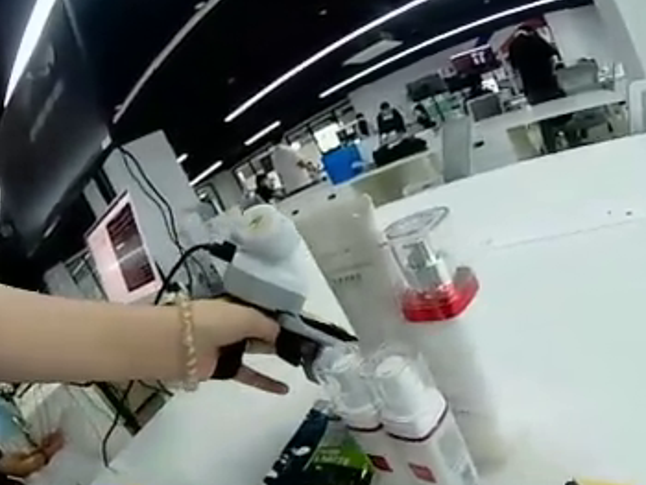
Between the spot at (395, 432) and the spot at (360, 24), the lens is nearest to the spot at (395, 432).
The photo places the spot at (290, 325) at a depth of 1.0 ft.
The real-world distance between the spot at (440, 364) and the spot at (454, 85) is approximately 18.2 ft.
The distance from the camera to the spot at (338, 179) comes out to 10.1 ft.
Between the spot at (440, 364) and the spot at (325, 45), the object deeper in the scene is the spot at (325, 45).
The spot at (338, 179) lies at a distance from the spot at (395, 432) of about 9.7 ft.
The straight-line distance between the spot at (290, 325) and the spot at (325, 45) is 17.0 ft.
